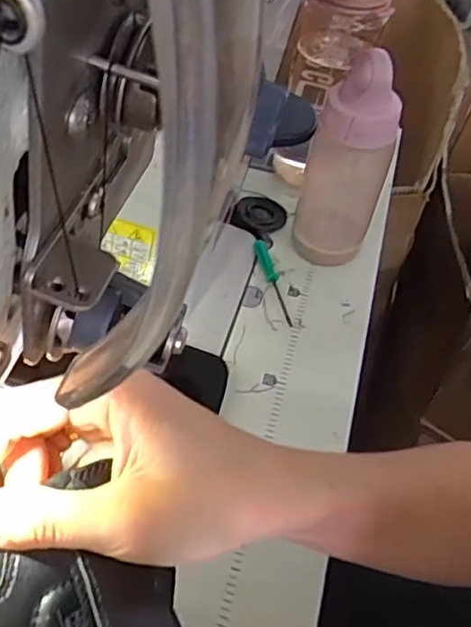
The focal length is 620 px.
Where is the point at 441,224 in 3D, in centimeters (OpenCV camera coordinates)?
(31.9, -13.9, 97.0)

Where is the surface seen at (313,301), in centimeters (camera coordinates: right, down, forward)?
(7.1, -1.1, 57.1)

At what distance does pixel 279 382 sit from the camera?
514 millimetres

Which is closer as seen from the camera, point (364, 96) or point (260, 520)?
point (260, 520)

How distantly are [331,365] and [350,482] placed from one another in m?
0.255

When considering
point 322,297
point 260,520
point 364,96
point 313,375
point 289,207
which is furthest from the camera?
point 289,207

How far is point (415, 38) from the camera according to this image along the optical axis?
1.085 m

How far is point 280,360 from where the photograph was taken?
0.526 m

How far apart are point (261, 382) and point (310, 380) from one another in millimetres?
40

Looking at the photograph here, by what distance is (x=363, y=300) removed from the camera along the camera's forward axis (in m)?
0.571

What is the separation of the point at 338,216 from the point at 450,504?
308mm

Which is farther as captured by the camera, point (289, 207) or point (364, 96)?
point (289, 207)

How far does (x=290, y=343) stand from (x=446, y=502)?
22.2cm

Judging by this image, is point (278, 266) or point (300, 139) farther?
point (278, 266)

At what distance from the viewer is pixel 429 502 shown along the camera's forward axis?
330mm

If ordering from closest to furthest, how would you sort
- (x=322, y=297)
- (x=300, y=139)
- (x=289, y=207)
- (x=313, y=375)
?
(x=300, y=139) → (x=313, y=375) → (x=322, y=297) → (x=289, y=207)

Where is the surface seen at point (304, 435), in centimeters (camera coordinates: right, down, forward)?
(5.2, 9.3, 48.8)

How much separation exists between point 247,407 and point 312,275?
0.508ft

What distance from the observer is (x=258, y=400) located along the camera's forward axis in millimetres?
502

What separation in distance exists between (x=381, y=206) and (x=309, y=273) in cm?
9.0

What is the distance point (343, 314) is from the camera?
0.564 m

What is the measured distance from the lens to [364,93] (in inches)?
18.39

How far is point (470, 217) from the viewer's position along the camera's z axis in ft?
4.378
